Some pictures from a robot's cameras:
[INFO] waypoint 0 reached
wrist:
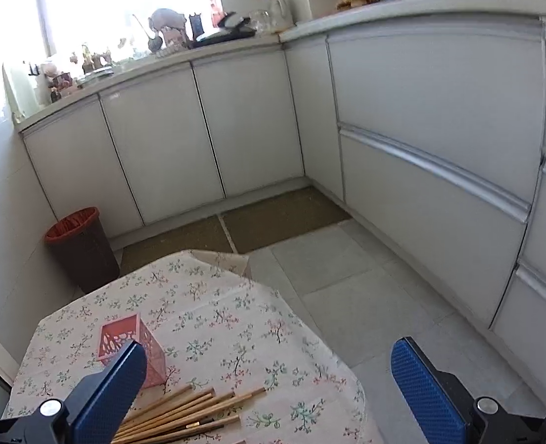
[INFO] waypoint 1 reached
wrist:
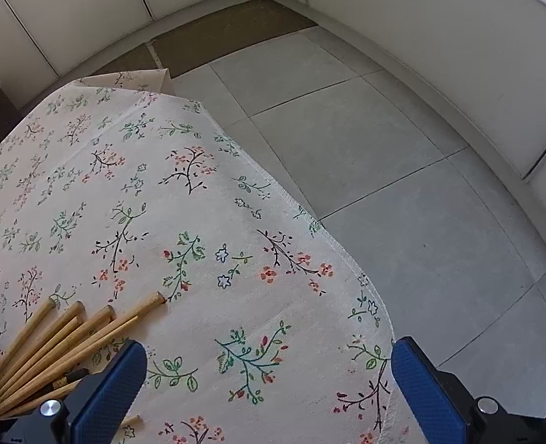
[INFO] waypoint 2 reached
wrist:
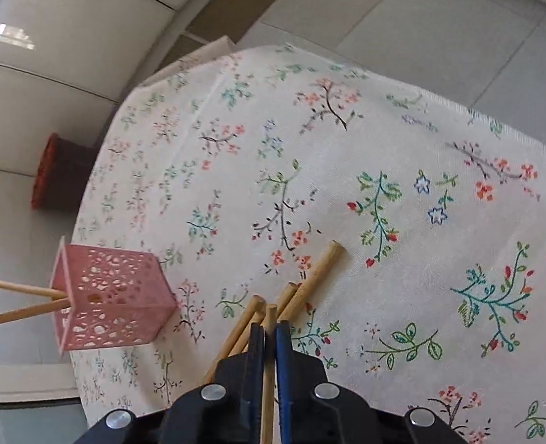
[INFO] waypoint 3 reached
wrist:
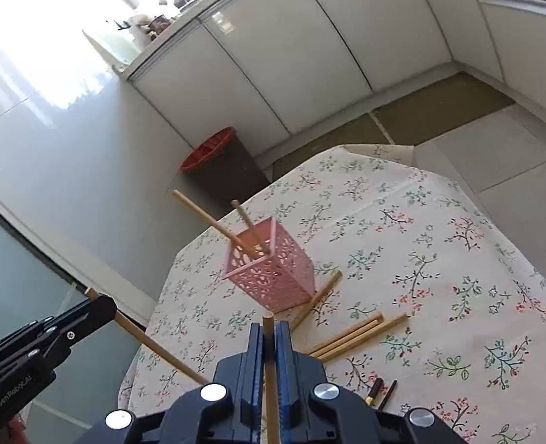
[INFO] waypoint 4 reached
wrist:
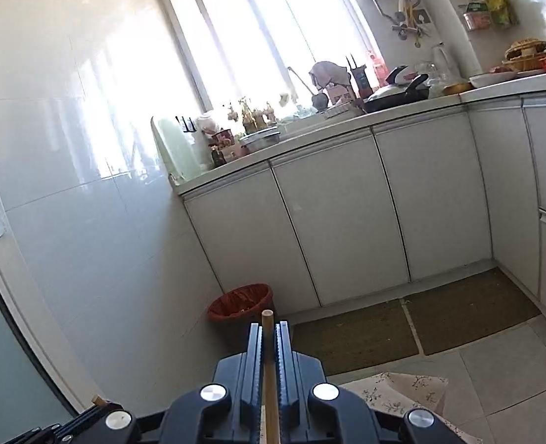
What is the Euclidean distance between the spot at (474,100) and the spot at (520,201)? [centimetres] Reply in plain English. That's roughly 37.5 centimetres.
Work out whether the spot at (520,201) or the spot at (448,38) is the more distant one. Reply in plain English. The spot at (448,38) is further.
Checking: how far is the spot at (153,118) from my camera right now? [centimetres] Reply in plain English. It's about 118.6 centimetres away.
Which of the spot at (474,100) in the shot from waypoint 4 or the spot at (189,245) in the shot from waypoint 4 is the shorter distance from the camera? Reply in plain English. The spot at (474,100) in the shot from waypoint 4, I think.
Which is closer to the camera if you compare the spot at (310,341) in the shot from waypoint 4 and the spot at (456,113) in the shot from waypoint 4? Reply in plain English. The spot at (456,113) in the shot from waypoint 4, it seems.
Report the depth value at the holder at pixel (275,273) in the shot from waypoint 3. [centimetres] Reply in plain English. 35.2 centimetres from the camera.
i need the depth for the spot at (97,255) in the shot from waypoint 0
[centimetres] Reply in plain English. Roughly 106.8 centimetres from the viewpoint.
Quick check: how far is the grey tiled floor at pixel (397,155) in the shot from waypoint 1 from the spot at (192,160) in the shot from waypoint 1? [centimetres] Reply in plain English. They're about 43.0 centimetres apart.
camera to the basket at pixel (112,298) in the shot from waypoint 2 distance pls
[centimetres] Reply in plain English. Estimated at 21.4 centimetres.
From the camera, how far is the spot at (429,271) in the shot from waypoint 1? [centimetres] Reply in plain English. Depth: 43.3 centimetres.
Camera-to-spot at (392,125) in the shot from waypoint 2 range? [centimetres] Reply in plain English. Maybe 17.0 centimetres.
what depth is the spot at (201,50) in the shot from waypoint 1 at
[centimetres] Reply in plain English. Depth: 84.2 centimetres.
